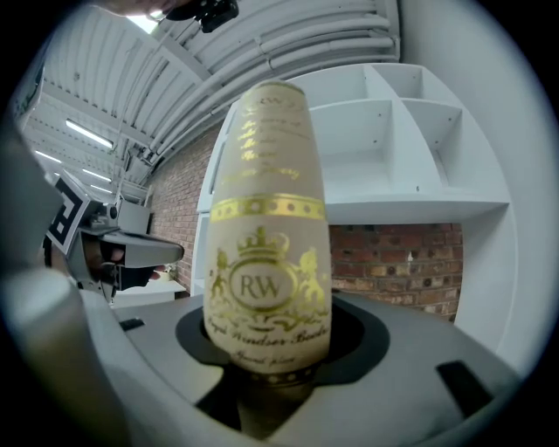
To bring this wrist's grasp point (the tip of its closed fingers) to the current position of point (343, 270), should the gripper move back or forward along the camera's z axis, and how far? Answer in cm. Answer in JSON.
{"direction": "forward", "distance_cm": 38.5}

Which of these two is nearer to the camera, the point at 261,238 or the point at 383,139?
the point at 261,238

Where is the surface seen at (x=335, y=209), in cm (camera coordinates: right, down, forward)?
(13.1, -2.9, 29.7)

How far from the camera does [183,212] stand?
1126mm

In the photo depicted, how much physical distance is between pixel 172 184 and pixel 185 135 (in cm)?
77.8

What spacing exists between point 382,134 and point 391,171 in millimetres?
144

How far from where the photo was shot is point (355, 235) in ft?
1.64

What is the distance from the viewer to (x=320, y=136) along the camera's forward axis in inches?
17.43

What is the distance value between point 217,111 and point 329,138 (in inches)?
56.46

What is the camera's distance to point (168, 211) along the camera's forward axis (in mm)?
1340

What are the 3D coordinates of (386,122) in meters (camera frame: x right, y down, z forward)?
(0.359, -0.334, 0.309)

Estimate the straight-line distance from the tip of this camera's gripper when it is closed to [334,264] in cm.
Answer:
48.4

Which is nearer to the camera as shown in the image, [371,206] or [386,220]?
[371,206]

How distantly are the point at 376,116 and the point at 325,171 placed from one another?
28.7 cm

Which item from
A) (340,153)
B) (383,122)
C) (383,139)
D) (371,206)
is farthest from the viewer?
(340,153)

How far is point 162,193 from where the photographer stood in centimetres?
163.8

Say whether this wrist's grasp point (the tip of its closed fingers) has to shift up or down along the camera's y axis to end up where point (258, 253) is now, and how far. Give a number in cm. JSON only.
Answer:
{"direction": "up", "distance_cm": 3.9}

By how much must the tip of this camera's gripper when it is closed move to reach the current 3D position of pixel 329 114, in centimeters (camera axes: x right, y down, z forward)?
(16.6, -39.7, 23.6)

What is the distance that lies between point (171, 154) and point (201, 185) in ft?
6.07

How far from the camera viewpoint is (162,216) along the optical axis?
4.606 ft

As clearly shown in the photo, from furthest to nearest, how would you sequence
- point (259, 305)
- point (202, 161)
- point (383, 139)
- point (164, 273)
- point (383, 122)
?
point (202, 161) > point (164, 273) > point (383, 139) > point (383, 122) > point (259, 305)

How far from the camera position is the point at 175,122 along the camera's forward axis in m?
1.22

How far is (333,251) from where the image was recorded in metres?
0.53

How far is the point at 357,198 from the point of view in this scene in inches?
9.56

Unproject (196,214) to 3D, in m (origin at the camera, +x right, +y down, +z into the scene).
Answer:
(-0.702, -0.060, 1.004)

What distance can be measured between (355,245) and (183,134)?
2.27 m

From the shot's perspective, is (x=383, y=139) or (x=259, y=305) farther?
(x=383, y=139)
